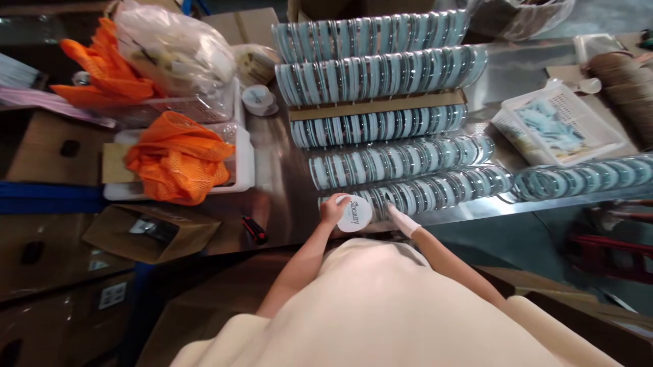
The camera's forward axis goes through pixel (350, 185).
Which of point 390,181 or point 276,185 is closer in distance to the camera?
point 390,181

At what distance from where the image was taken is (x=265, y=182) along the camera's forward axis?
2.342 feet

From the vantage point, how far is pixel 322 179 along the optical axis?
0.56 metres

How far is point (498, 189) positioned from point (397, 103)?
0.53 metres

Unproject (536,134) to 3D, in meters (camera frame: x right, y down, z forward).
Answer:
(0.680, -0.247, 0.592)

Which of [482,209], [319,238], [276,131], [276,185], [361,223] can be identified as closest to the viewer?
[319,238]

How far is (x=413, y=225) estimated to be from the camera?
44.4cm

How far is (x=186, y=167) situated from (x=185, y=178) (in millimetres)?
45

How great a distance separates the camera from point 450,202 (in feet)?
1.77

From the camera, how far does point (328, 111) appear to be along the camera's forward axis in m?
0.59

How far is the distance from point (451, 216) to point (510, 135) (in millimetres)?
515

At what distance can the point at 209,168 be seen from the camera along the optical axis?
0.53m

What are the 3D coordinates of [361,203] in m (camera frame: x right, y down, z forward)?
(0.035, 0.081, 0.518)

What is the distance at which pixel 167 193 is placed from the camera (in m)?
0.45

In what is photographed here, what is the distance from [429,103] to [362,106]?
0.25m

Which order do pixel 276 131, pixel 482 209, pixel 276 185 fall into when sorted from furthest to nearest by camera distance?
pixel 276 131
pixel 276 185
pixel 482 209

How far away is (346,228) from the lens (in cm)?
51.2

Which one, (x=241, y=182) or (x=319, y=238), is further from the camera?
(x=241, y=182)

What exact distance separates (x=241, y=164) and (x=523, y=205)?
42.26 inches

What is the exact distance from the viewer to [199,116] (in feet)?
1.72

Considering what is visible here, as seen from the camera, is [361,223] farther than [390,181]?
No

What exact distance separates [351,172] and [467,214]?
523mm

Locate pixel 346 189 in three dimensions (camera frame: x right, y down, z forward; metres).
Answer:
(-0.018, 0.025, 0.705)
